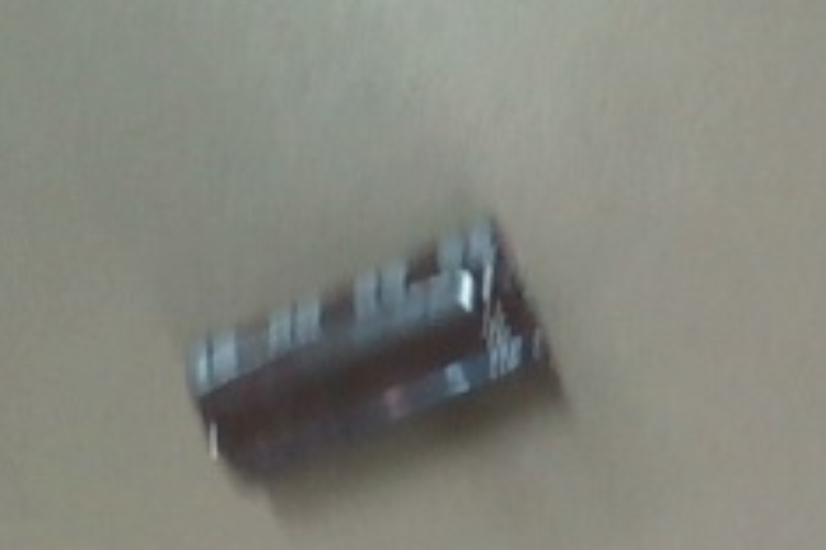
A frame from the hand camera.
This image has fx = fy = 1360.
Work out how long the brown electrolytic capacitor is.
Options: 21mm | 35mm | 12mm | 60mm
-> 60mm
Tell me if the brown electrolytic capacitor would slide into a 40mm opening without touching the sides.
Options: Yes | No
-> Yes
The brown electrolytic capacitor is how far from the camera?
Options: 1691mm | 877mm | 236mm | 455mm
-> 236mm
